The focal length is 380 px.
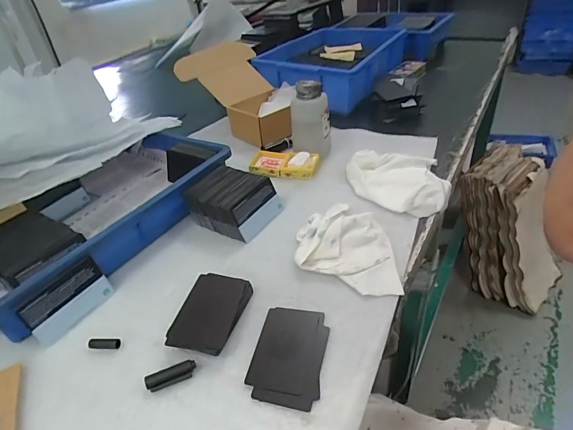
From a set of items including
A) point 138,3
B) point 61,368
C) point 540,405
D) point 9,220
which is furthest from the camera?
point 138,3

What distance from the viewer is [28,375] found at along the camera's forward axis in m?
0.361

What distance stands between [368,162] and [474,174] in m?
0.714

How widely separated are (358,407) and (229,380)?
116 mm

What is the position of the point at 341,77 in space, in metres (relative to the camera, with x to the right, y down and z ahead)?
(0.105, -0.260, 0.716)

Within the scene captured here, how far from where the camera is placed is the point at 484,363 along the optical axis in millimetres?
1125

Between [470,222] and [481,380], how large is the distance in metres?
0.469

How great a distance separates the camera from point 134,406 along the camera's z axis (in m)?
0.331

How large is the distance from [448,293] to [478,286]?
0.331 ft

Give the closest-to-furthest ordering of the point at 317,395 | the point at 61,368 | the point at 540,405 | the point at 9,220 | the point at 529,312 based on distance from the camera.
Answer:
1. the point at 317,395
2. the point at 61,368
3. the point at 9,220
4. the point at 540,405
5. the point at 529,312

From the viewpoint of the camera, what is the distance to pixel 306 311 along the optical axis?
394 millimetres

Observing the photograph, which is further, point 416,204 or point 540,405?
point 540,405

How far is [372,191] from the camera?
53.6cm

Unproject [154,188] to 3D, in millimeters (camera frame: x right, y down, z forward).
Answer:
(-211, -42, 607)

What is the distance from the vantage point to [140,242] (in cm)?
49.2

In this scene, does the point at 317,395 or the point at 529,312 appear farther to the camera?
the point at 529,312

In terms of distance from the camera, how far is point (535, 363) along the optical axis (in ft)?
3.651

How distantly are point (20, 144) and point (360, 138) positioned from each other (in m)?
0.516

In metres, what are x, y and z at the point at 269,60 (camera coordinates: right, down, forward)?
(-0.037, -0.331, 0.810)

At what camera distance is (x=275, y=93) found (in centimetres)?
76.0

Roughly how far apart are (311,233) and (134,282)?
0.720 ft

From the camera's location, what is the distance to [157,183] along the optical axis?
0.618m

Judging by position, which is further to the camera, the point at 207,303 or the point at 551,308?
the point at 551,308
